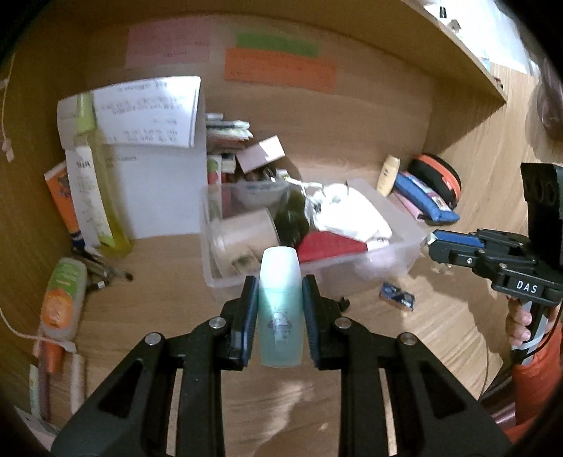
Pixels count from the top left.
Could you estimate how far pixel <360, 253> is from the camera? approx. 19.1 centimeters
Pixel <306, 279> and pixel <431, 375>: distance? approx. 8.1 centimeters
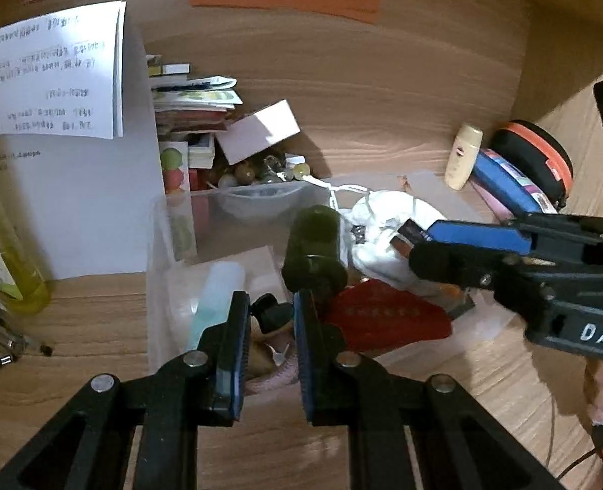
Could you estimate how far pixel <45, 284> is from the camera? approx. 21.0 centimeters
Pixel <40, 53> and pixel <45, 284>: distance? approx. 20.9 centimeters
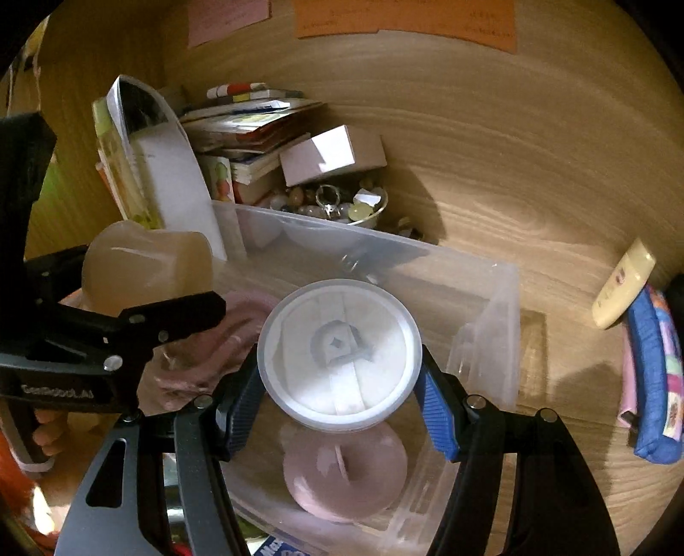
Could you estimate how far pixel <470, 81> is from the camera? approx. 15.2 centimeters
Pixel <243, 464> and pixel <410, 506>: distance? approx. 10.5 centimeters
